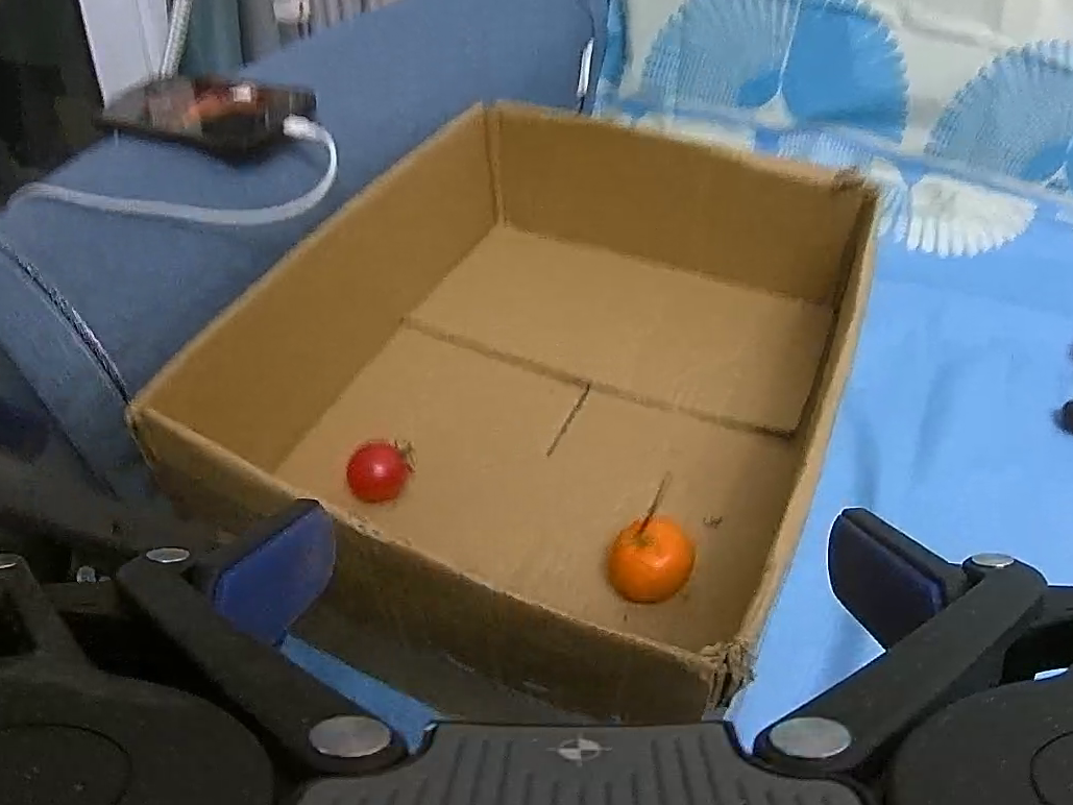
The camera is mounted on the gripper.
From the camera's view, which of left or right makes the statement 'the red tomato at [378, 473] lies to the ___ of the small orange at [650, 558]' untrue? Right
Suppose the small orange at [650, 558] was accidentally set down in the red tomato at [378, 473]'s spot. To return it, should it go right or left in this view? Right
